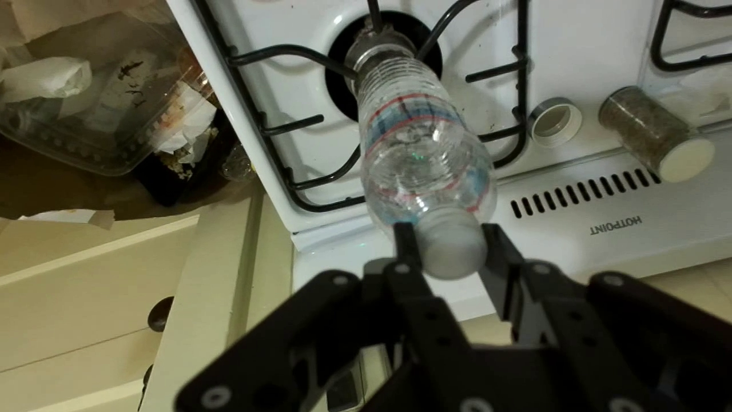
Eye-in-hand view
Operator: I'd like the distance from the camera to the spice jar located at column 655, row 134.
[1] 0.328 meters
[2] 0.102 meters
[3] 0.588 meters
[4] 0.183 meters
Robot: 1
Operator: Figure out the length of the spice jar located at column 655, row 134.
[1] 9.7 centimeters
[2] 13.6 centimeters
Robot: 1
